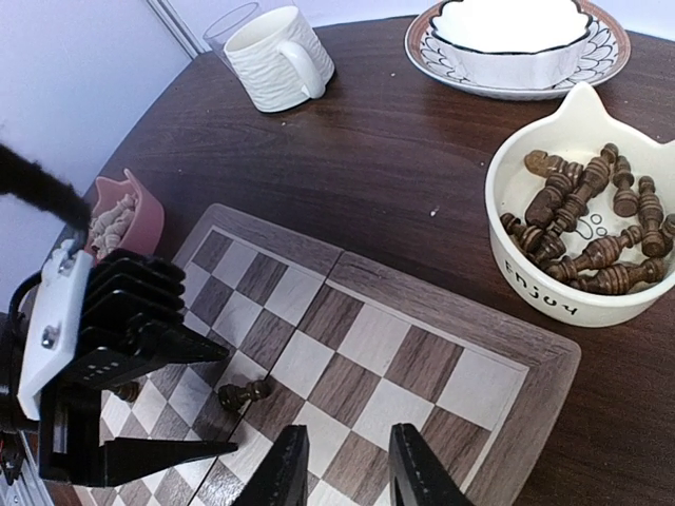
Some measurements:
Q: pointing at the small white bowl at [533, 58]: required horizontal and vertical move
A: To aim the arm at the small white bowl at [533, 58], jog it 5.2 inches to the right and 5.1 inches up.
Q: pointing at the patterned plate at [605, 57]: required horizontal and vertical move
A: To aim the arm at the patterned plate, jog it 8.7 inches to the right and 5.9 inches up.
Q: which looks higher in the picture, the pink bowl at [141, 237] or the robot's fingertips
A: The pink bowl at [141, 237] is higher in the picture.
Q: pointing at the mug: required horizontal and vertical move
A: To aim the arm at the mug, jog it 2.5 inches to the left and 5.2 inches up.
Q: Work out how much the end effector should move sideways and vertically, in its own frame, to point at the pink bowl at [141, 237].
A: Aligning the claw with the pink bowl at [141, 237] in gripper coordinates takes 8.0 inches to the left and 1.2 inches down.
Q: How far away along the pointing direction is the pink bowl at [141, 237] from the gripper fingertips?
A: Moving straight along its axis, the tool tip reaches the level of the pink bowl at [141, 237] after 9.2 inches.
